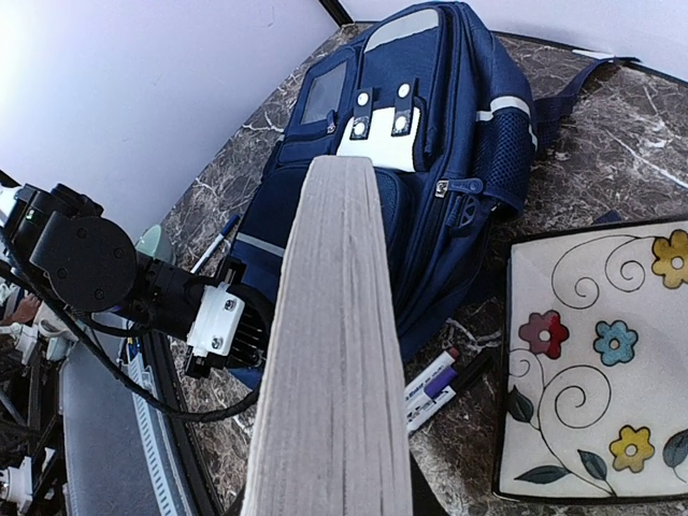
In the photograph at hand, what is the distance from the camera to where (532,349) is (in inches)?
9.70

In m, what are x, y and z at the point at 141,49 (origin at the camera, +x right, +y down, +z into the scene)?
(-0.410, -0.444, 0.624)

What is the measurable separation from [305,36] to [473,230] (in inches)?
29.49

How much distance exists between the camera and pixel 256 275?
1.224ft

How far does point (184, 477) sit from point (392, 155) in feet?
1.52

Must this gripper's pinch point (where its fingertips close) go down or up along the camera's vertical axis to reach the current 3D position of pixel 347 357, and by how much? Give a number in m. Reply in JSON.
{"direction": "up", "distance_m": 0.032}

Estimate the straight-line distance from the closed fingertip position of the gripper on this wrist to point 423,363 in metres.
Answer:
0.23

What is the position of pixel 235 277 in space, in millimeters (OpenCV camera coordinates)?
(-78, 15, 286)

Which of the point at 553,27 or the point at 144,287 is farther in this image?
the point at 553,27

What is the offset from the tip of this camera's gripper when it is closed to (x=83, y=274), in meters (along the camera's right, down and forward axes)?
(-0.149, -0.042, 0.090)

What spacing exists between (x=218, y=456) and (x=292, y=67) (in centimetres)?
81.8

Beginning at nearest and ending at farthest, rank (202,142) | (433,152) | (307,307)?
(307,307) < (433,152) < (202,142)

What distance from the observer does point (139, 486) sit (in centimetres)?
43.7

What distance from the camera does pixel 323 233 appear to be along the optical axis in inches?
3.96

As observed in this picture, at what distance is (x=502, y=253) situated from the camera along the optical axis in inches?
11.93

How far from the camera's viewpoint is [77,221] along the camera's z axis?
0.608 ft

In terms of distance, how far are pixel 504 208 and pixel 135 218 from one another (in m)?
0.80

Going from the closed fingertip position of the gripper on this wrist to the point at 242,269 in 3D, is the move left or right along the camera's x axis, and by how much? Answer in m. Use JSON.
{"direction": "left", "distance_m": 0.074}

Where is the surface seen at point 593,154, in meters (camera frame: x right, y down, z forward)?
(0.257, -0.103, 0.292)

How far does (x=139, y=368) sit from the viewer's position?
1.880ft

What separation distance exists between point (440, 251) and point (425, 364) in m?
0.10

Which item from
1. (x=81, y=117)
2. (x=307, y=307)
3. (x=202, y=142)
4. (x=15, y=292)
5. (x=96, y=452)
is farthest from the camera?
(x=15, y=292)

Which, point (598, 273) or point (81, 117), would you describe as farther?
point (81, 117)

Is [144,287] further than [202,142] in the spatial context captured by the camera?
No

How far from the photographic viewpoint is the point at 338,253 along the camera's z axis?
0.10 metres

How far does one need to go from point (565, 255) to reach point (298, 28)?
0.80 m

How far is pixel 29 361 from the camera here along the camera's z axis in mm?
1090
